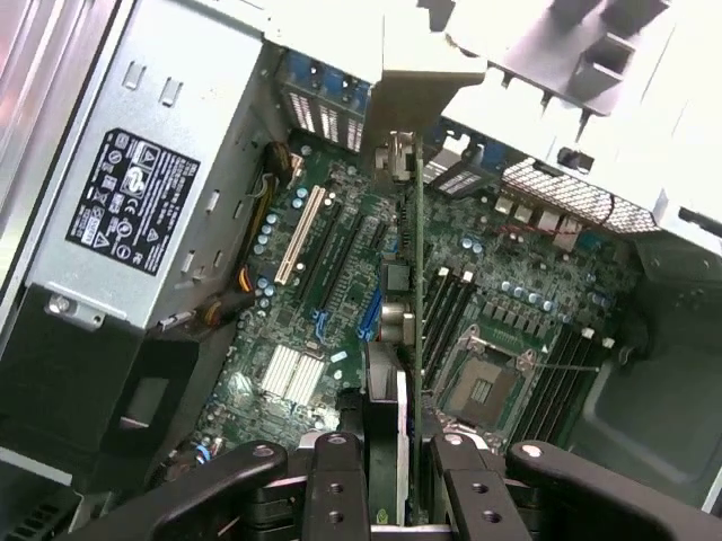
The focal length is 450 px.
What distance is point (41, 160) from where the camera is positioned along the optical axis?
0.739ft

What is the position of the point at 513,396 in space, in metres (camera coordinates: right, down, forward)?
(0.135, 0.106, 0.389)

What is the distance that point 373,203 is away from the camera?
1.233 feet

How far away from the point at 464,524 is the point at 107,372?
0.219 m

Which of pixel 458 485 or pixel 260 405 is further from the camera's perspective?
pixel 260 405

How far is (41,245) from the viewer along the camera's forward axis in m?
0.229

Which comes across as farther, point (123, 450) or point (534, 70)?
point (534, 70)

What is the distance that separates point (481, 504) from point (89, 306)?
225 millimetres

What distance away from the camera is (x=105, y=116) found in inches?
8.89

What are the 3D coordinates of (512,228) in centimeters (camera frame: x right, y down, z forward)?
(12.8, -4.0, 37.1)

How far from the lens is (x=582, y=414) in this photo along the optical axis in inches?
15.41

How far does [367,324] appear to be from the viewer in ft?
1.216

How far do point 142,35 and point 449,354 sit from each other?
0.313 metres

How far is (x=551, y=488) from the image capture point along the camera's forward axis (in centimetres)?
9.4

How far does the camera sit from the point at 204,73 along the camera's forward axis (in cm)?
22.6

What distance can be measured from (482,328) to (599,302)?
105 millimetres

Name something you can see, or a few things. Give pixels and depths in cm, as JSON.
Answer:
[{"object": "labelled power supply", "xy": [148, 203], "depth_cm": 22.9}]

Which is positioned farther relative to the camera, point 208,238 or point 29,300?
point 208,238
